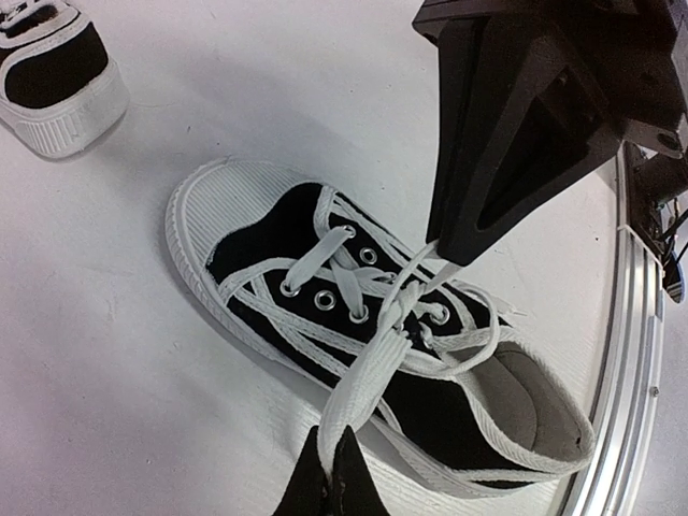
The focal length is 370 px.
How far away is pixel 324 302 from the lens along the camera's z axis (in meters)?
0.15

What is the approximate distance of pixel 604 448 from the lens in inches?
8.07

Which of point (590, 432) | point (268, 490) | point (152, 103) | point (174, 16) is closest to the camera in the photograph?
point (590, 432)

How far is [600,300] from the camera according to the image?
27.9 centimetres

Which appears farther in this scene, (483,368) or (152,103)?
(152,103)

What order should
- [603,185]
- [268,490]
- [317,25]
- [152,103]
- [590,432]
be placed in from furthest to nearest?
[603,185]
[317,25]
[152,103]
[268,490]
[590,432]

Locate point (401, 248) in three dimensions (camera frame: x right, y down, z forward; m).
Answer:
(0.033, -0.001, 0.179)

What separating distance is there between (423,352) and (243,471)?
0.358 feet

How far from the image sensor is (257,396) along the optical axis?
0.17m

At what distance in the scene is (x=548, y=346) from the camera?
0.787 ft

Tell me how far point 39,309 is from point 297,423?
0.505ft

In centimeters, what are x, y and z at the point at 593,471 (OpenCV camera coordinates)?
(19.8, 16.8, 19.5)

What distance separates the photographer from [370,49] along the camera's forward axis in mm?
315

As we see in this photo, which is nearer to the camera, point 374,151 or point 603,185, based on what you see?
point 374,151

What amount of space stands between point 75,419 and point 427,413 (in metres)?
0.17

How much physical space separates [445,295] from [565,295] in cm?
18.8

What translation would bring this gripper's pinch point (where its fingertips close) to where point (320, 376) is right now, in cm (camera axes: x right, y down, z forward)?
(-0.6, -0.1, 5.0)

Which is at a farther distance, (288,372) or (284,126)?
(284,126)

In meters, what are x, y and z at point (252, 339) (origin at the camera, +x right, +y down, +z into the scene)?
(-0.038, 0.040, 0.162)

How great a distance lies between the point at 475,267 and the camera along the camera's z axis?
246 mm

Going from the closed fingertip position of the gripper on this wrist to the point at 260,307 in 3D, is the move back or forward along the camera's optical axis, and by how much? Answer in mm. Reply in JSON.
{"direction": "forward", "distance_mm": 53}

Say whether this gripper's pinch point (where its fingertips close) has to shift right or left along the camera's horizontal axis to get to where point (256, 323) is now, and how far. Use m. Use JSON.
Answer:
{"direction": "left", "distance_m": 0.033}

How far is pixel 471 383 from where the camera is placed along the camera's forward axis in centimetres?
17.2

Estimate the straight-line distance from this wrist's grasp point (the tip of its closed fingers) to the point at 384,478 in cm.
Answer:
11.0

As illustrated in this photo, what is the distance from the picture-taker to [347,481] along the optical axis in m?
0.07

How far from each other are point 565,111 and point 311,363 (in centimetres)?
13.1

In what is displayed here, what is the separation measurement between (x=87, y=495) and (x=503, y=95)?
0.784 feet
